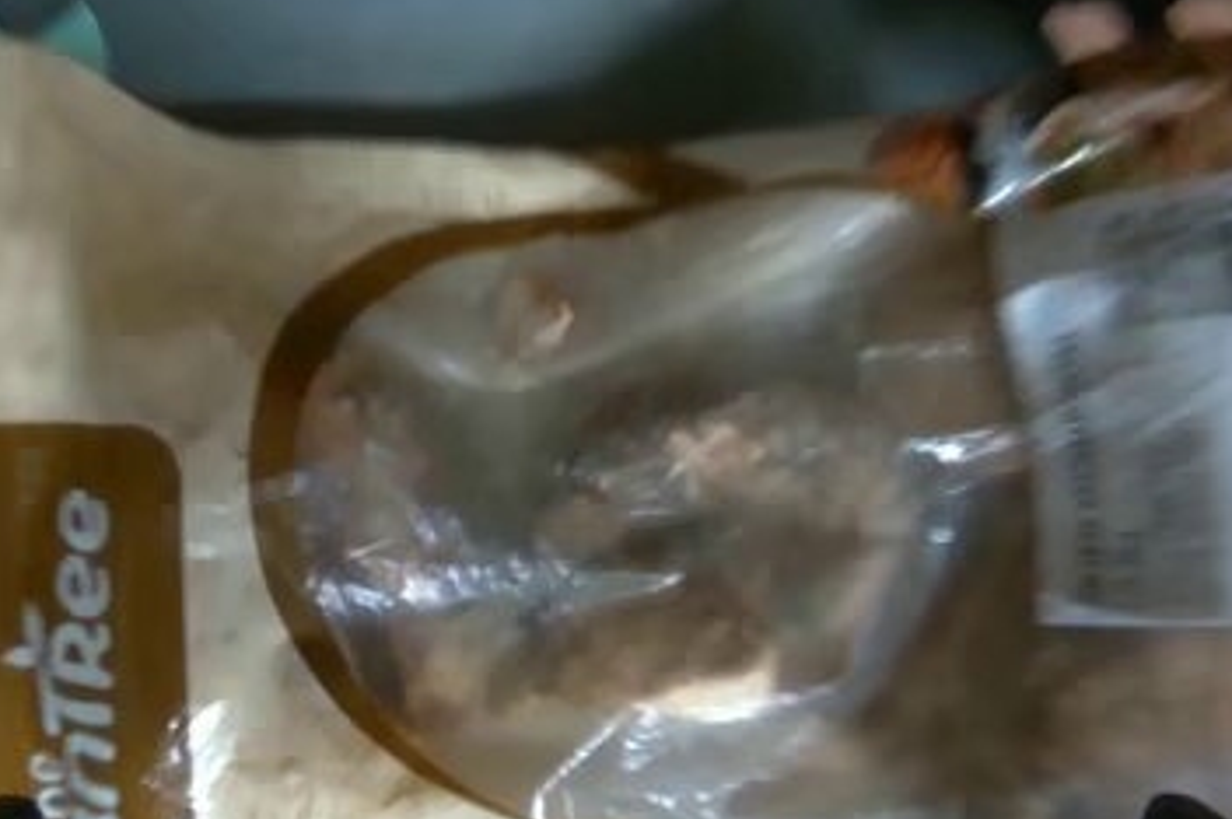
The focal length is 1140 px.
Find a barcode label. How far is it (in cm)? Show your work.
Location: (1191, 288)
Edges: (1190, 183), (1190, 621)
Size in the image = 621 - 183 = 438 px
Actual size ≈ 4.7 cm
Depth = focal length · actual size / size in the image = 1140 · 4.7 / 438 = 12.2 cm
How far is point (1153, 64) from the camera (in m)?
0.132
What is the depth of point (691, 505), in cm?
13.2
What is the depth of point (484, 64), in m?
0.170
